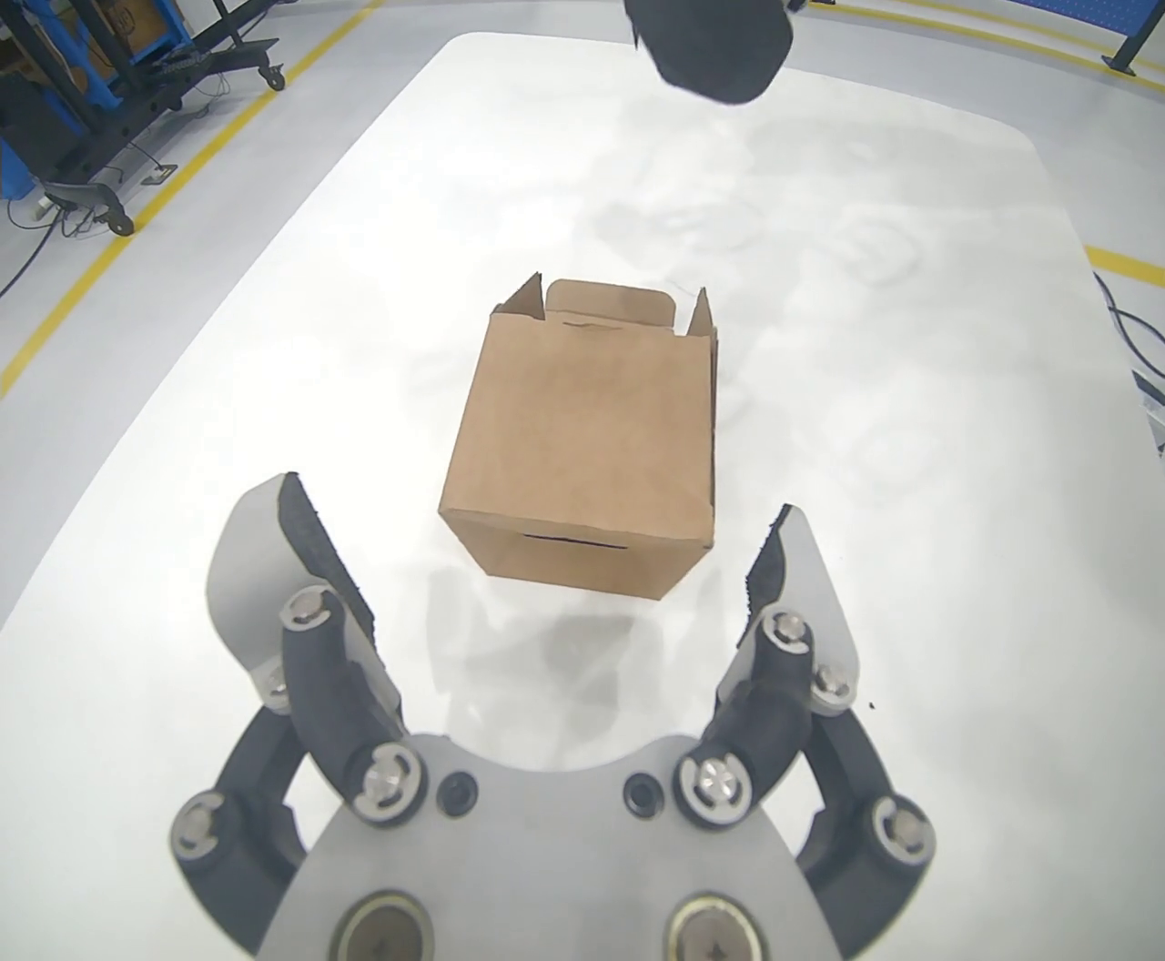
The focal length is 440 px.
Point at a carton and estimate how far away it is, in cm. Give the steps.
Position in the image: (589, 440)
Edge pixels: (461, 423), (713, 448)
Span in the image = √((713 − 461)² + (448 − 423)²) = 253 px
Actual span ≈ 7.3 cm
Depth = focal length × actual span / span in the image = 440 × 7.3 / 253 = 12.7 cm
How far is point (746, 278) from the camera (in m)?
0.277
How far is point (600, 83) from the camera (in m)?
0.385
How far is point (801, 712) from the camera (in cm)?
7.0
